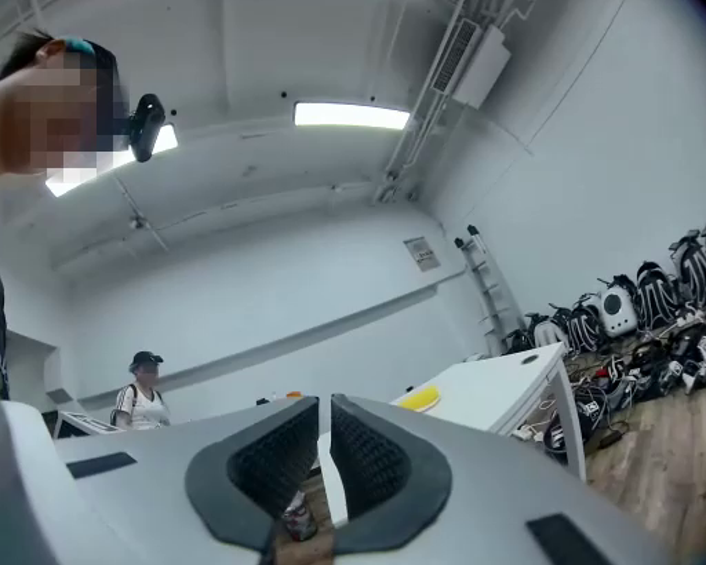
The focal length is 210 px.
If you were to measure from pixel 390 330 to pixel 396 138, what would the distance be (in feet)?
8.53

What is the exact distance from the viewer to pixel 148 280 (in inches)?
71.29

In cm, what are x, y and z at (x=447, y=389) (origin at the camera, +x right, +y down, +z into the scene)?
(39.3, 42.5, 76.8)

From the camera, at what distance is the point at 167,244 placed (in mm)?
2032

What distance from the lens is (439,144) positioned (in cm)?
288.3

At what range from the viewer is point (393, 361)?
2377 millimetres

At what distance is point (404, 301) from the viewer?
2.77 meters

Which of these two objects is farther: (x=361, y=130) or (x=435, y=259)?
(x=435, y=259)

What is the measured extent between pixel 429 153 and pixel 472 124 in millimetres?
809

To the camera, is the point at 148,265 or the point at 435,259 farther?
the point at 435,259

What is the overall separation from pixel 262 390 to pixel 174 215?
219.4cm

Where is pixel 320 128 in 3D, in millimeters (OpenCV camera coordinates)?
(-316, -1758, 2060)

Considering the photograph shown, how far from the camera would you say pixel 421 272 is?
2.93m

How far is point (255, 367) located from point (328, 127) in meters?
2.80

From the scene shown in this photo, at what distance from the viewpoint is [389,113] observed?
1.76 meters

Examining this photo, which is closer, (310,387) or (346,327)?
(310,387)

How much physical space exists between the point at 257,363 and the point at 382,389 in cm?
141.7

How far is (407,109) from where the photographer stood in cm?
231.5

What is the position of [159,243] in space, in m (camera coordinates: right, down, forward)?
(-2.432, -0.538, 1.955)

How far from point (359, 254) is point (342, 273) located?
0.39m

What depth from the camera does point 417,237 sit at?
3.21m

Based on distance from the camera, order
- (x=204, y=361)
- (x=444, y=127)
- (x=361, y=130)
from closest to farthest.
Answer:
1. (x=204, y=361)
2. (x=361, y=130)
3. (x=444, y=127)

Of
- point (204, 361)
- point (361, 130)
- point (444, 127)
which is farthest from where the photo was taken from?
point (444, 127)
